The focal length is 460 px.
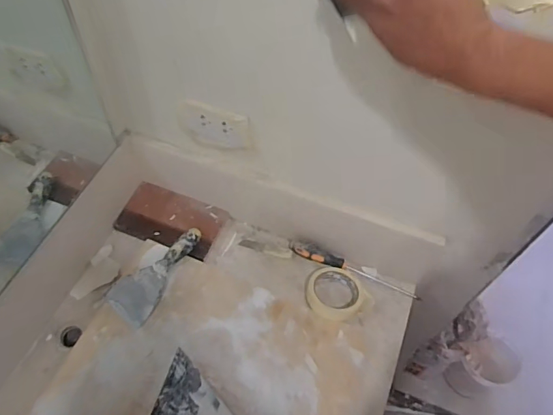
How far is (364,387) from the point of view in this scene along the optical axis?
2.437 feet

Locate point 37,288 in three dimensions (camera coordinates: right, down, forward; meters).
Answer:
(-0.390, 0.131, 0.720)

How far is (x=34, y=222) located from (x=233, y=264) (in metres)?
0.390

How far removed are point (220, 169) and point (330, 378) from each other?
15.94 inches

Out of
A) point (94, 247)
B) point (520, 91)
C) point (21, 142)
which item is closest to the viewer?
point (520, 91)

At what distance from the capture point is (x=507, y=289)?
5.680 feet

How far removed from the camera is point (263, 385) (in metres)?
0.731

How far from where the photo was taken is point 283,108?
688 mm

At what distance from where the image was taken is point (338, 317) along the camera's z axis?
31.42 inches

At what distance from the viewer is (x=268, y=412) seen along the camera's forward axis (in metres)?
0.703

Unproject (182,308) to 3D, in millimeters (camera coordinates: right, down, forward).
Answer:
(-164, 176, 789)

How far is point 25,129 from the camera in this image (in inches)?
38.28

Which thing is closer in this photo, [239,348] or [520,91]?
[520,91]

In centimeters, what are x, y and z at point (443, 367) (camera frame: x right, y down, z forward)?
(52.1, 50.2, 147.4)

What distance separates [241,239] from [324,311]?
214 millimetres

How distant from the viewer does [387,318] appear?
827 millimetres

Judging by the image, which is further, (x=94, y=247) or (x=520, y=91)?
(x=94, y=247)

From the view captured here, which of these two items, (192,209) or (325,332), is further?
(192,209)

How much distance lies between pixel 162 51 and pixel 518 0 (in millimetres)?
454

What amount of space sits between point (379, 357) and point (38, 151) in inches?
32.30

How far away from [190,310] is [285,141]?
333 millimetres

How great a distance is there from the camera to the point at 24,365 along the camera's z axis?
73.0cm

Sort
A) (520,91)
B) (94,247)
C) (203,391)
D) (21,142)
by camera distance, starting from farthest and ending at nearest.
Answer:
1. (21,142)
2. (94,247)
3. (203,391)
4. (520,91)
